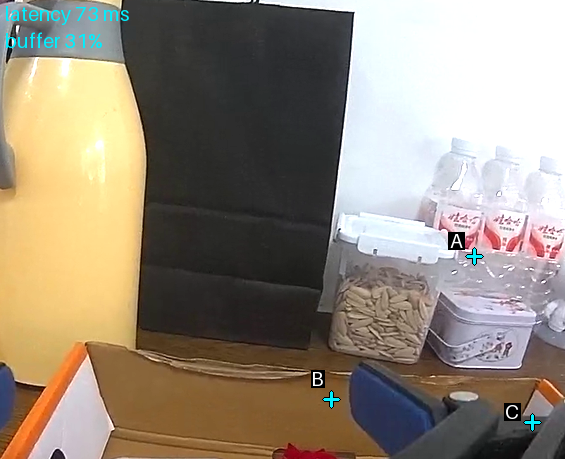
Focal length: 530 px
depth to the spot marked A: 22.9 inches
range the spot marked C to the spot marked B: 9.8 inches
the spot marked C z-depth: 3.7 inches
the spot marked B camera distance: 13.0 inches
